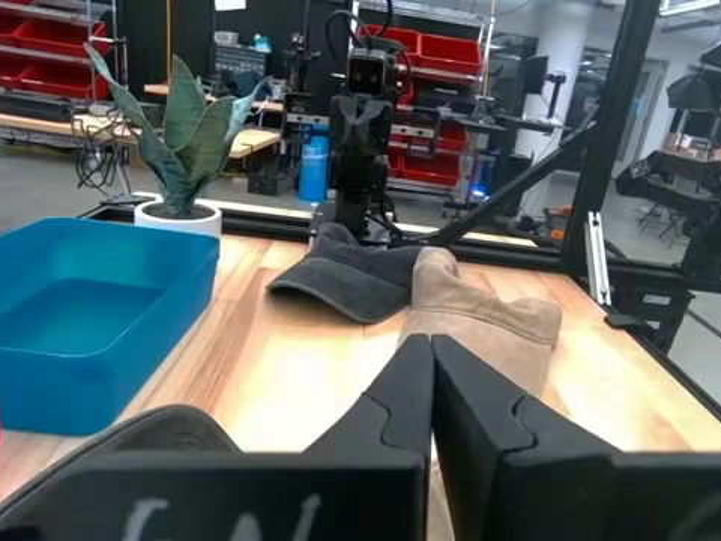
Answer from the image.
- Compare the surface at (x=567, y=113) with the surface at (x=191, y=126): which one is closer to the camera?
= surface at (x=191, y=126)
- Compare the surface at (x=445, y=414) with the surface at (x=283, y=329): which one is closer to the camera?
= surface at (x=445, y=414)
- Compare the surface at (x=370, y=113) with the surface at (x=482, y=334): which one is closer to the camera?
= surface at (x=482, y=334)
